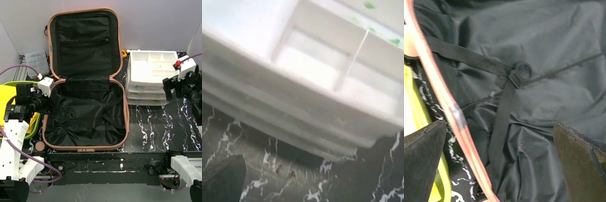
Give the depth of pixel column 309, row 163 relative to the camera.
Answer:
I'd estimate 462 millimetres.
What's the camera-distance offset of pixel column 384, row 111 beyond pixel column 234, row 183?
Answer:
135 millimetres behind.
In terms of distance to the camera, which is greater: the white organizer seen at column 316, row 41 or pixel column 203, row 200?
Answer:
The white organizer seen at column 316, row 41, it's more distant.
